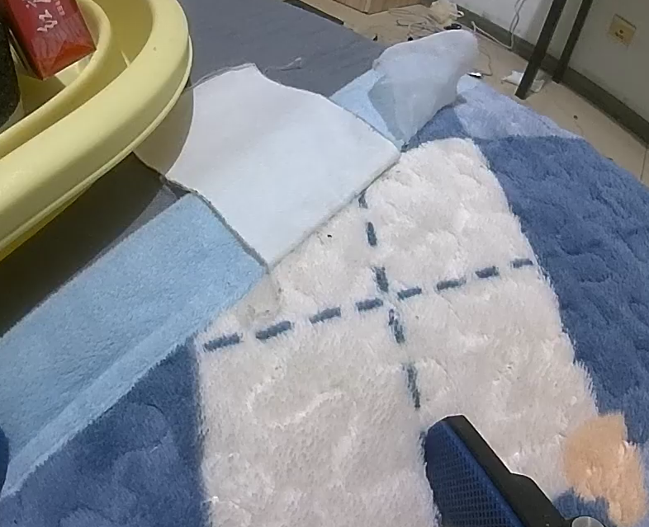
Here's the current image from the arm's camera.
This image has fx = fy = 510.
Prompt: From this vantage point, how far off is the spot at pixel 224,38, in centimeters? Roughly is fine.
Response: About 25 cm

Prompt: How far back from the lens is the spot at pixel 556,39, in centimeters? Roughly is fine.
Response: About 173 cm

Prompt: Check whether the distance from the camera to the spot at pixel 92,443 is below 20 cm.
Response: Yes

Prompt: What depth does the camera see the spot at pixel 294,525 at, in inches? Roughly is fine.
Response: About 4 in

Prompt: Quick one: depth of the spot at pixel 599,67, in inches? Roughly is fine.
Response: About 67 in

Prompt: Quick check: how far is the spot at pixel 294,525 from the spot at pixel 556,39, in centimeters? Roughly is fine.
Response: About 209 cm

